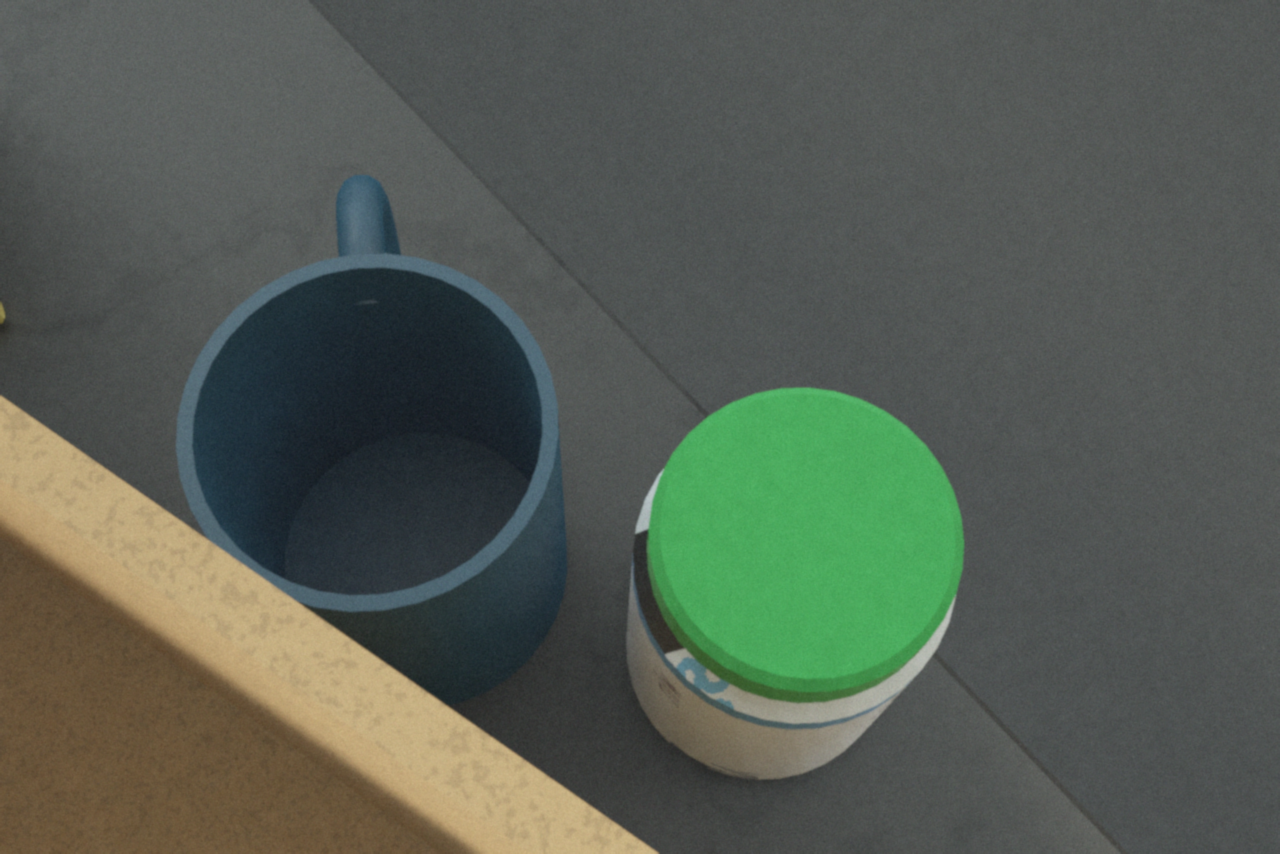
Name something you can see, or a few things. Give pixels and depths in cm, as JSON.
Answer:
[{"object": "jar", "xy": [788, 580], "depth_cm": 29.7}]

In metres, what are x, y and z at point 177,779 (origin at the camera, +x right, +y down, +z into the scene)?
(-0.108, 0.082, 0.381)

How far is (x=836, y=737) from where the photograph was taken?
0.336 m

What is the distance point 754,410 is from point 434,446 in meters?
0.125

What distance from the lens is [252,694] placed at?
26.0 cm

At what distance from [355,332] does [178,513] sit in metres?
0.090

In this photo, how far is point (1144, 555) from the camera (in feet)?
4.201

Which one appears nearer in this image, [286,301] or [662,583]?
[662,583]

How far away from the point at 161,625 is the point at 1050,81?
129.5 cm

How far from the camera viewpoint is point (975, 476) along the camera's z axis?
51.16 inches

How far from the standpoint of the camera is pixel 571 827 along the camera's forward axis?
16.8cm

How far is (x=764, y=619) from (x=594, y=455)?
12.7 cm

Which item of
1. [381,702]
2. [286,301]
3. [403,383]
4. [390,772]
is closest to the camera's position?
[381,702]

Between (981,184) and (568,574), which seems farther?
(981,184)

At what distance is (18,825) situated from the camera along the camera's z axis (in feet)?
1.235

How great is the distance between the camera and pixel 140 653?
39.1 cm

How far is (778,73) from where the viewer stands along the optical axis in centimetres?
142.0

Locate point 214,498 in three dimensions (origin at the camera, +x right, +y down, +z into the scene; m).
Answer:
(-0.083, 0.014, 0.319)
